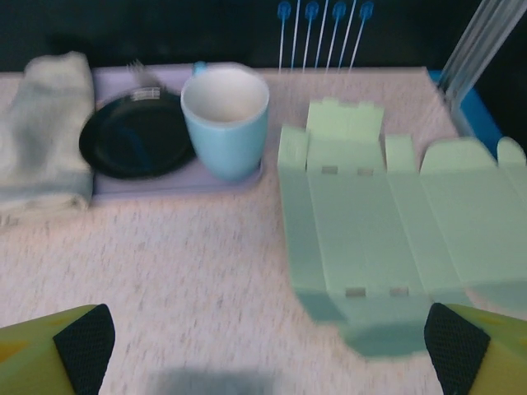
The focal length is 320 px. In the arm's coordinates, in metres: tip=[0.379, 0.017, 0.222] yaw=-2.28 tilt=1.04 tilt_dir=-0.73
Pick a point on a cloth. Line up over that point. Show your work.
Cloth: at (46, 178)
Spot straight below the gripper: (260, 379)
Error right in the image ≈ -0.230 m
Error up in the image ≈ 0.185 m
Image right, in the arm's axes = (cos(yaw), sin(yaw)) = (cos(-2.28), sin(-2.28)) = (-0.651, -0.759)
Image up, in the arm's axes = (-sin(yaw), cos(yaw)) = (0.759, -0.651)
Move = error right × image right + error up × image up = -0.230 × (-0.651, -0.759) + 0.185 × (0.759, -0.651) = (0.290, 0.054) m
Target = tip + move = (0.379, 0.017) + (0.290, 0.054) = (0.669, 0.071) m
Length of the move = √(0.290² + 0.054²) = 0.295 m
Lined up already (within 0.02 m)? 0.295 ≥ 0.02, so no
